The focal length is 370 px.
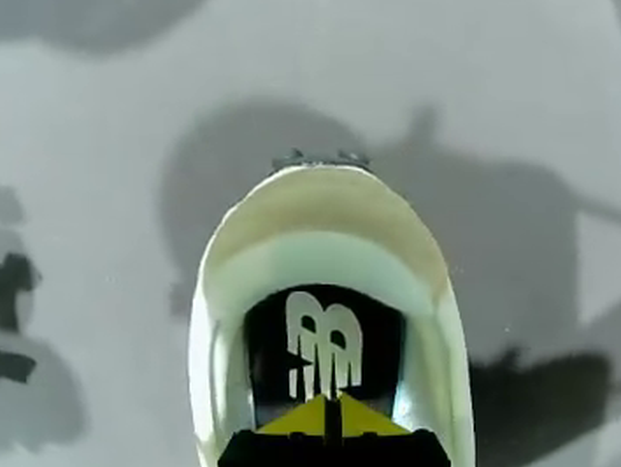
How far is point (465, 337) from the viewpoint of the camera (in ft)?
0.575

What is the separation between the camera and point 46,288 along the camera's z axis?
0.182 m

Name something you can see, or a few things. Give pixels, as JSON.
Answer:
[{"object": "dark insole", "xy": [325, 343]}]

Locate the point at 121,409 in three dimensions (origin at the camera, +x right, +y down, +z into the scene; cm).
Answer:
(-11.4, 9.9, 18.0)

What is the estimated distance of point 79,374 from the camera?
0.181 meters

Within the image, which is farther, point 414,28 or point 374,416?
point 414,28

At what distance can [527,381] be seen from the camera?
0.569 feet

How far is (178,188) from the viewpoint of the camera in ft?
0.593

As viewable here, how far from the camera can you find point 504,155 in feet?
0.579

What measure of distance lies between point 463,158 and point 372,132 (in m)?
0.049

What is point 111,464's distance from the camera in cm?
18.0

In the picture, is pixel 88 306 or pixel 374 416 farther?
pixel 88 306

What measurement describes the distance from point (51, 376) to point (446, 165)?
0.265m

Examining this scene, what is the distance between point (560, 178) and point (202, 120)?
198mm

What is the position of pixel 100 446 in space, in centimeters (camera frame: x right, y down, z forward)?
(-13.8, 13.0, 18.0)

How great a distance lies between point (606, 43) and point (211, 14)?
264 millimetres

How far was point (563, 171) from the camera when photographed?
0.175 metres
